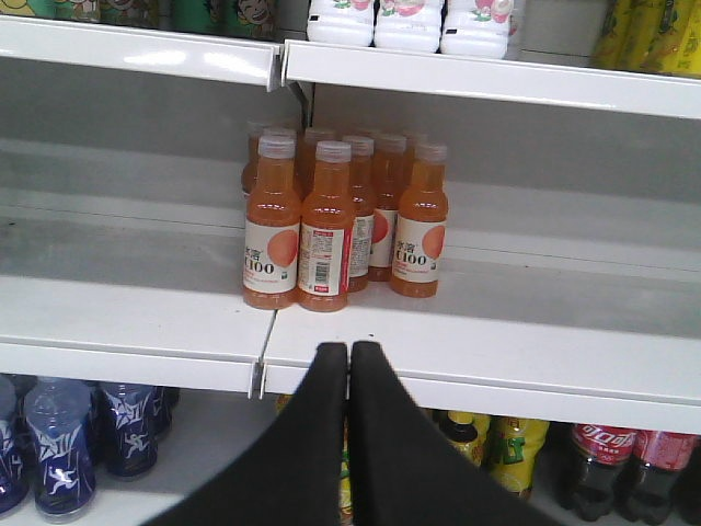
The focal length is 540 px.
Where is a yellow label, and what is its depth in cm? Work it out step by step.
Position in the image: (519, 437)
Edge pixels: (492, 447), (535, 459)
Size in pixels = sqrt((535 - 492)^2 + (459 - 447)^2) = 45 px
Actual size: about 6.0 cm
Depth = focal length * actual size / size in pixels = 540 * 6.0 / 45 = 72.0 cm
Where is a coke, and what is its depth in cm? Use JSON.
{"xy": [599, 449], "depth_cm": 73.4}
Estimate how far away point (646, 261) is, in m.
0.866
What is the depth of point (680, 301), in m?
0.790
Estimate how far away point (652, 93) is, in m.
0.433
